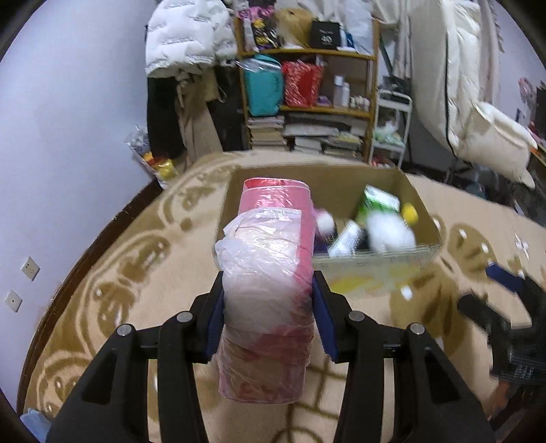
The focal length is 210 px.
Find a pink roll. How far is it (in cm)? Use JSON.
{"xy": [270, 283], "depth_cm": 10.1}
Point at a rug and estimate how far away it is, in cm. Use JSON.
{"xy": [113, 273], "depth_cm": 29.0}
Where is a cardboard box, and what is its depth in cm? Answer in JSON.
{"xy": [406, 186], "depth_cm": 24.6}
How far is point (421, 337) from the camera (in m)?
0.06
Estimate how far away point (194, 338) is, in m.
0.07
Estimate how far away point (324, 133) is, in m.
1.05
